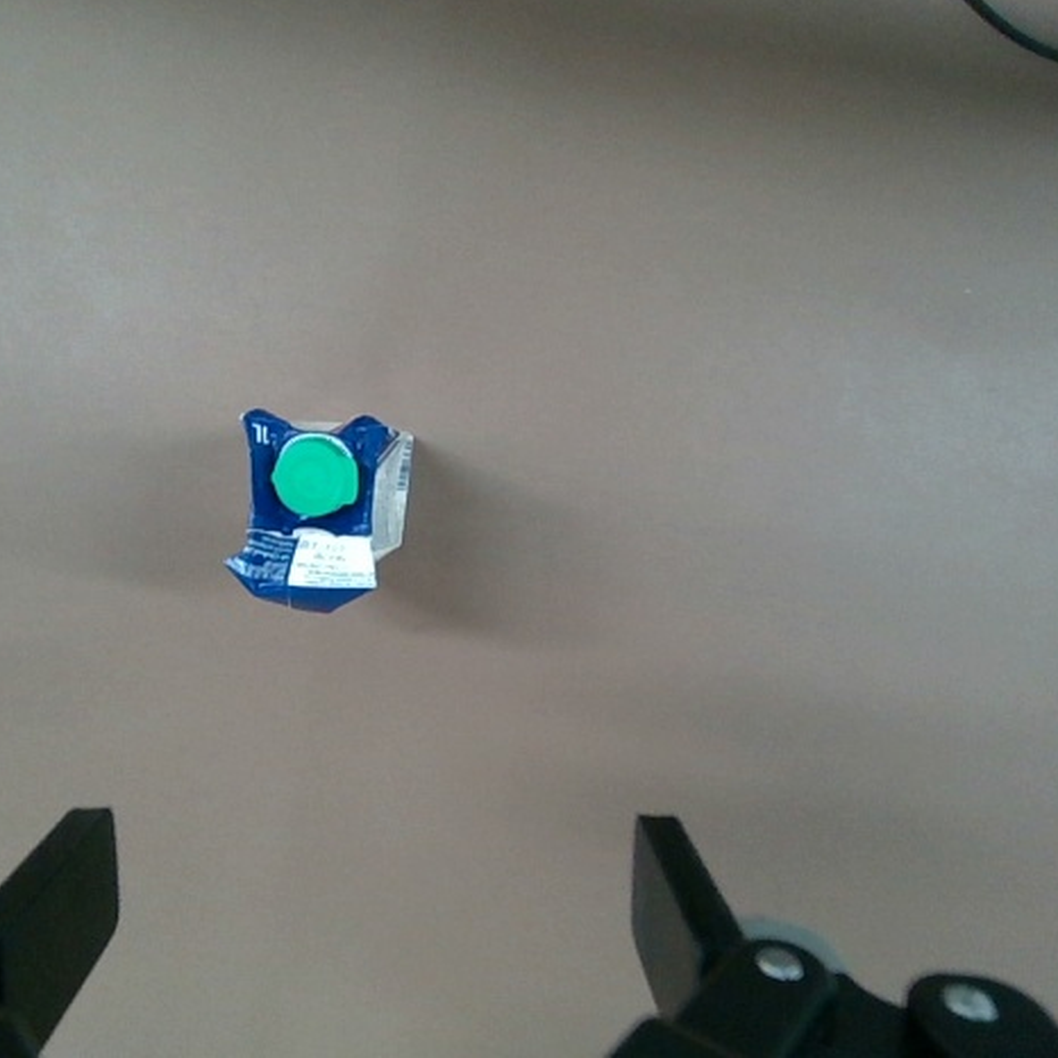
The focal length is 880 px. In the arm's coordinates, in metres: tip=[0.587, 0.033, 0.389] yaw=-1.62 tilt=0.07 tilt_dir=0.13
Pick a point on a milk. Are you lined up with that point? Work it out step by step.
Milk: at (316, 514)
Where the gripper would land: (427, 582)
Error right in the picture ≈ -0.039 m
Error up in the picture ≈ 0.053 m
Picture right, in the arm's axes = (cos(yaw), sin(yaw)) = (cos(-1.62), sin(-1.62)) = (-0.049, -0.999)
Picture up, in the arm's axes = (-sin(yaw), cos(yaw)) = (0.999, -0.049)
Move = error right × picture right + error up × picture up = -0.039 × (-0.049, -0.999) + 0.053 × (0.999, -0.049) = (0.055, 0.036) m
New position = tip + move = (0.587, 0.033) + (0.055, 0.036) = (0.642, 0.069) m
Distance to move = √(0.055² + 0.036²) = 0.066 m
Lined up (within 0.02 m)? 0.066 ≥ 0.02, so no
